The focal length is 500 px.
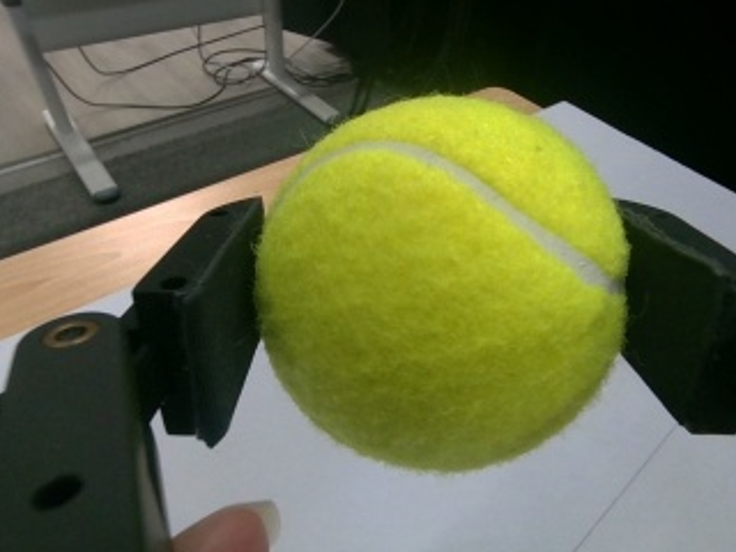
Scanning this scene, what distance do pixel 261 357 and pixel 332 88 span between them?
75.14 inches

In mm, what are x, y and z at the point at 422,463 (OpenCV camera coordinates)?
(10, 35, 92)

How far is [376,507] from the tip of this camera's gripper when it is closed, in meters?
0.194

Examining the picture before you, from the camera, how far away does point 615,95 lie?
1.216 meters

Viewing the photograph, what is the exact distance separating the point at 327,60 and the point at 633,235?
2.326 meters

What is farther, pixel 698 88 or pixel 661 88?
pixel 661 88

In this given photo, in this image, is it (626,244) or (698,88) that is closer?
(626,244)

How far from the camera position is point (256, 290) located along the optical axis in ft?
0.328

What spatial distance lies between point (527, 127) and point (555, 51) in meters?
1.463

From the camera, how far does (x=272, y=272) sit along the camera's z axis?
92 millimetres

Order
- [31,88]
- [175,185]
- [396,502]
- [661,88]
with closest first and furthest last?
[396,502] → [661,88] → [175,185] → [31,88]

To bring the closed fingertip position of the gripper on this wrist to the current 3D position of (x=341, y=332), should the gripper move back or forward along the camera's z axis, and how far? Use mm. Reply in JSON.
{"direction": "back", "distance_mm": 23}

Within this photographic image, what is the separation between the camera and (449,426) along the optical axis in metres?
0.084

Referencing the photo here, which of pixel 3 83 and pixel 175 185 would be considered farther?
pixel 3 83

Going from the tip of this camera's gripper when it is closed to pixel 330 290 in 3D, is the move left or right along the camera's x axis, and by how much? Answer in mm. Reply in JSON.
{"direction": "left", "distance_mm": 18}

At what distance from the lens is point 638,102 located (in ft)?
3.815

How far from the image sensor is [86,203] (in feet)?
4.817

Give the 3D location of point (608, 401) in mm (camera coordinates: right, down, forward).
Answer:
(154, 80, 308)

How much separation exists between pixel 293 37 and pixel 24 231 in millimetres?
1454

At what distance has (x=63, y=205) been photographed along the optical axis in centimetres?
145.7

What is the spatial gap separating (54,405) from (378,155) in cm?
5.6

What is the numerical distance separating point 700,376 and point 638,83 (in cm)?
130.8

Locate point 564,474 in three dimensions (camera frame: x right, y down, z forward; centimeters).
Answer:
(11.1, 11.2, 27.3)

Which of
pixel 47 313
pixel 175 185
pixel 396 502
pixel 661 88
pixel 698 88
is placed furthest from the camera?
pixel 175 185

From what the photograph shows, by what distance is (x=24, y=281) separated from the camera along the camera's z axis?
38.2 centimetres

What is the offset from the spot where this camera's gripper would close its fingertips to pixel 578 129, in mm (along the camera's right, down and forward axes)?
(226, -160, 441)

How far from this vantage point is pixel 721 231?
17.26 inches
